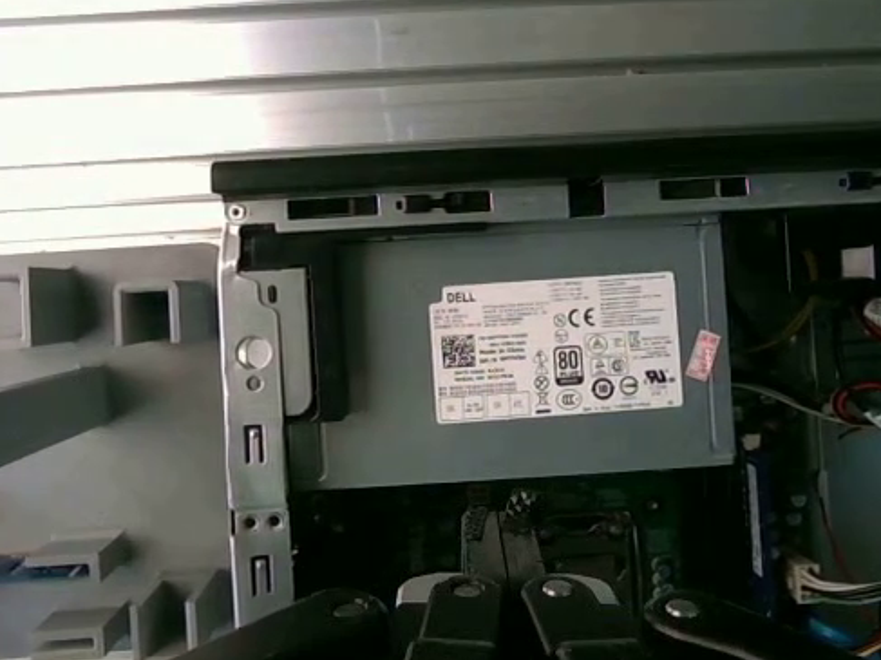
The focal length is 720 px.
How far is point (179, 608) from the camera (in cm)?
35.4
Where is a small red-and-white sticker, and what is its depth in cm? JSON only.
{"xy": [706, 346], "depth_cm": 22.5}
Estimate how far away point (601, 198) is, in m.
0.217
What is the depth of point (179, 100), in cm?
38.0
